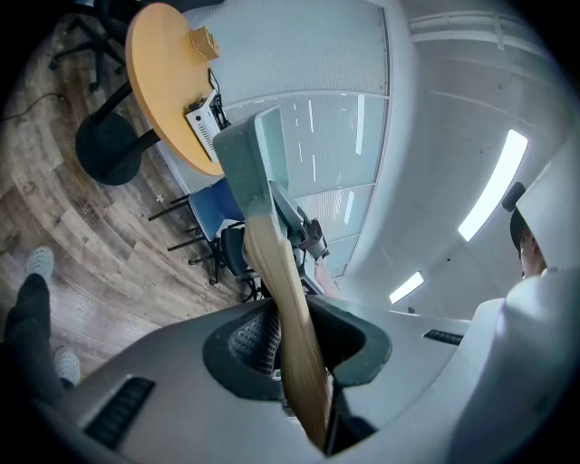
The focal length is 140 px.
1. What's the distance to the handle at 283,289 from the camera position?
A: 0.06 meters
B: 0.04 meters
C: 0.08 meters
C
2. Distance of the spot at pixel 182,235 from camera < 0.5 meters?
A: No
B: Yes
A
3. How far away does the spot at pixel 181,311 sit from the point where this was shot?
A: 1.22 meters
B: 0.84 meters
B
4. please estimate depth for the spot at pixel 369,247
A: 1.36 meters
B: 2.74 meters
B
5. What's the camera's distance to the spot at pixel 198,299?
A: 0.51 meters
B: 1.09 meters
B
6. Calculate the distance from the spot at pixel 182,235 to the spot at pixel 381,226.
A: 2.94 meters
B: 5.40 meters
A
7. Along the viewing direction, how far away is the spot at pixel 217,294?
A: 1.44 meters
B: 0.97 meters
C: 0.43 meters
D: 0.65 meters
A
